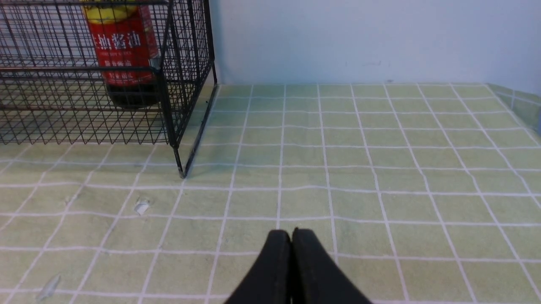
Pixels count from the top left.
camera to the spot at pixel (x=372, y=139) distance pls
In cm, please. around 44.6 centimeters
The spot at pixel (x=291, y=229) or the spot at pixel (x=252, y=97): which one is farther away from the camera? the spot at pixel (x=252, y=97)
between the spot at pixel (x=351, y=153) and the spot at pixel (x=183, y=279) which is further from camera the spot at pixel (x=351, y=153)
